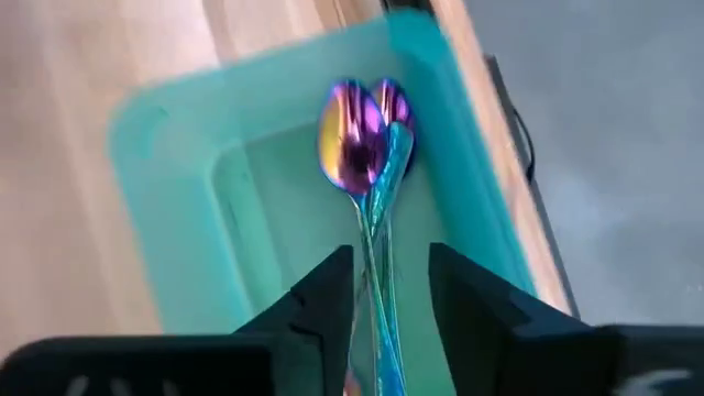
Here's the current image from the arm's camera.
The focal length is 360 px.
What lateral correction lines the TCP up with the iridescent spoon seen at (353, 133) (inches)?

0.5 inches left, roughly.

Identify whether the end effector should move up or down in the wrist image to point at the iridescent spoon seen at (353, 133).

Up in the wrist-cam view.

